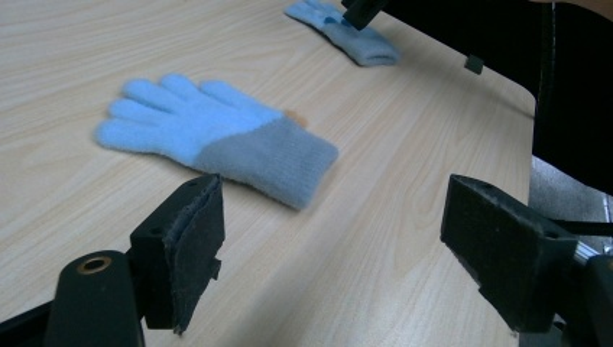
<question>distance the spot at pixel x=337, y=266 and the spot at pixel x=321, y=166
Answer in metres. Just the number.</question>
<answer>0.06</answer>
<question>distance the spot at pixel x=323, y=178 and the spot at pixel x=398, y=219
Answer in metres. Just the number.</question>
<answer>0.05</answer>
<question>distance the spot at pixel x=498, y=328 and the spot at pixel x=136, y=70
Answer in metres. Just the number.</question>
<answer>0.27</answer>
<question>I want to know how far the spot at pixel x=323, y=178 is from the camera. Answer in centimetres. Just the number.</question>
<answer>20</answer>
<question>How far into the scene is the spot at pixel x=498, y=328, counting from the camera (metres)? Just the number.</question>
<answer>0.16</answer>
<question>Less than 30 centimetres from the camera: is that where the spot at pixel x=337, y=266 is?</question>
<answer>yes</answer>
